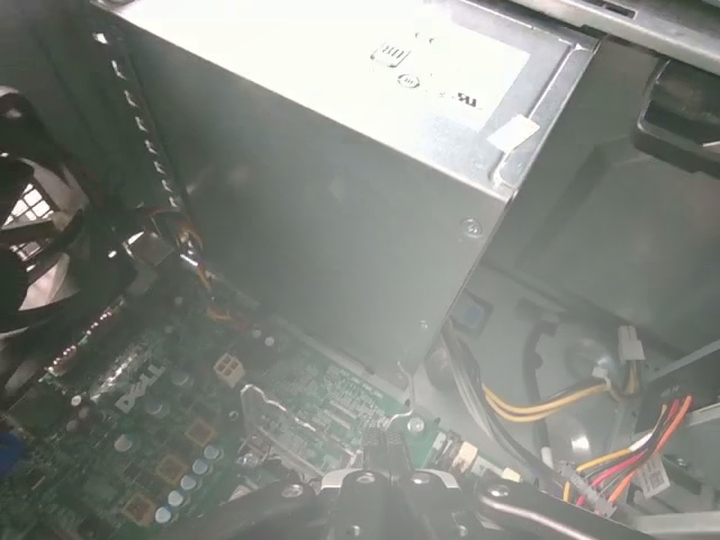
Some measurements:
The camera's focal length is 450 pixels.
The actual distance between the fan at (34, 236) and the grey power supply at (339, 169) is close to 122 millimeters.
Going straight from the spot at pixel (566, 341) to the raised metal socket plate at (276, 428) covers 170 millimeters.
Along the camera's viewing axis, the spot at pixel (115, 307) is 230 millimeters out.
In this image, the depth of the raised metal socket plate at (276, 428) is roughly 209 millimeters.
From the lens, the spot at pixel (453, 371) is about 222 millimeters away.
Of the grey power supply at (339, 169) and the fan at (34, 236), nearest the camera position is the grey power supply.
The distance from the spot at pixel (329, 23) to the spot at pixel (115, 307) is 178 millimeters.
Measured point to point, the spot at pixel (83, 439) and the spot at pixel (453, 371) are 176 millimeters apart.
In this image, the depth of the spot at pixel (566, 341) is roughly 257 millimeters.
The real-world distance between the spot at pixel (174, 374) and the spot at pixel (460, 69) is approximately 185 millimeters.
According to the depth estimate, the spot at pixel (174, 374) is 218 millimeters from the camera.
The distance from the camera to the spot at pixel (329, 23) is 137 millimeters.
